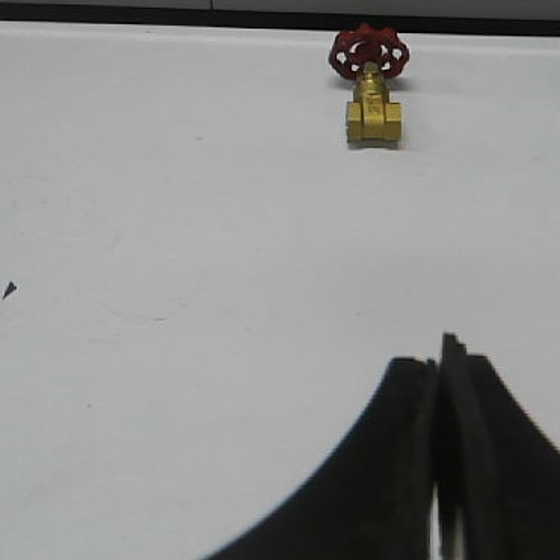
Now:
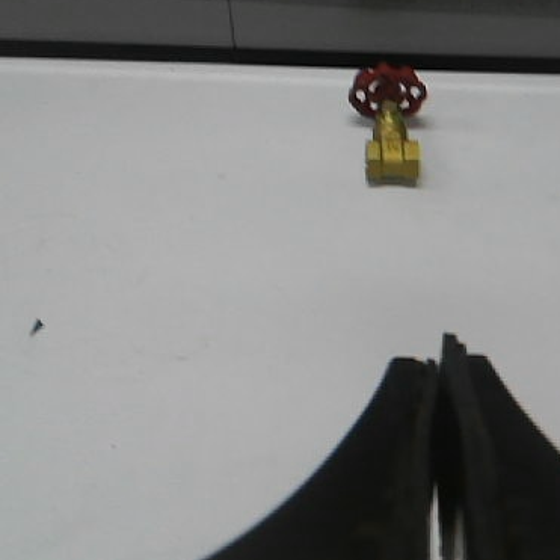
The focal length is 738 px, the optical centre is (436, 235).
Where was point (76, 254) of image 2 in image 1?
[53, 216]
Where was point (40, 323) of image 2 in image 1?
[13, 286]
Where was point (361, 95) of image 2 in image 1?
[341, 57]
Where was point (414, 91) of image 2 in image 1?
[396, 52]
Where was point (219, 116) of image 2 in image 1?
[199, 79]
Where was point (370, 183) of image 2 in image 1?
[350, 145]
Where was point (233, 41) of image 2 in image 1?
[210, 3]
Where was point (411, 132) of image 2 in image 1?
[393, 93]
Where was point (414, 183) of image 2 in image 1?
[395, 145]
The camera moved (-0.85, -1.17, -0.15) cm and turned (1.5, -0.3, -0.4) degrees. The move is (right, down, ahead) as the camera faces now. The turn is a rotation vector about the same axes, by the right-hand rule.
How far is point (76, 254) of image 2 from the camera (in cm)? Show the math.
Same point in image 1: (53, 216)
Lens distortion: small
Corrected for the turn = (53, 216) rotated by (-1.5, 0.3, 0.4) degrees = (58, 233)
Shift in y = 233 - 254 = -21 px
Pixels from centre = 233 - 235 = -2 px
Depth = (focal length · move down - pixels from centre · move ahead) / shift = (738 · (-1.17) - (-2) · (-0.15)) / (-21) = (-863.46 - 0.3) / (-21) = -863.76 / (-21) = 41.1 cm
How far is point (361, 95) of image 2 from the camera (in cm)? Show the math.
Same point in image 1: (341, 57)
Lens distortion: small
Corrected for the turn = (341, 57) rotated by (-1.5, 0.3, 0.4) degrees = (347, 77)
Shift in y = 77 - 95 = -18 px
Pixels from centre = 77 - 235 = -158 px
Depth = (focal length · move down - pixels from centre · move ahead) / shift = (738 · (-1.17) - (-158) · (-0.15)) / (-18) = (-863.46 - 23.7) / (-18) = -887.16 / (-18) = 49.3 cm
